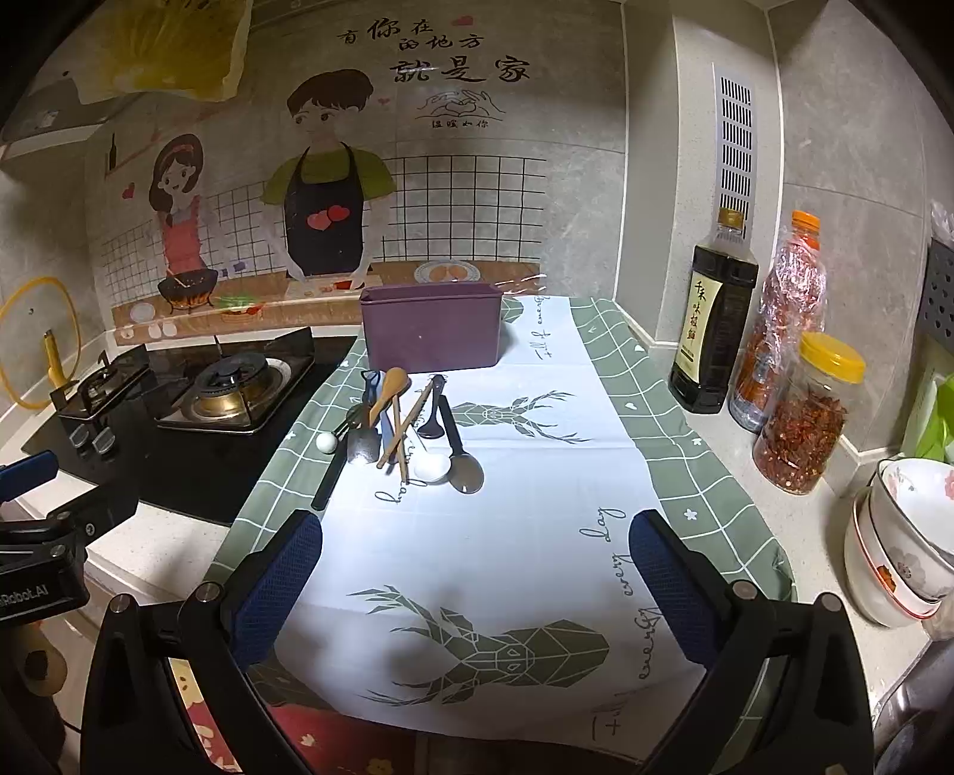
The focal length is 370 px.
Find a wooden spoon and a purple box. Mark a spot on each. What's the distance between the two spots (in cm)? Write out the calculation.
Wooden spoon: at (395, 380), depth: about 44.9 cm
Purple box: at (435, 326), depth: about 46.8 cm
Difference across the image: about 8.5 cm
Depth difference = 46.8 - 44.9 = 1.9 cm
Total distance = sqrt(difference across the image^2 + depth difference^2) = sqrt(8.5^2 + 1.9^2) = 8.7 cm
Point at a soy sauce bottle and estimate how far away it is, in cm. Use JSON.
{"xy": [723, 267], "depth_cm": 33.0}
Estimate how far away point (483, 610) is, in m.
0.214
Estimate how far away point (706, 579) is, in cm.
6.5
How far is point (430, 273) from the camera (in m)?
0.630
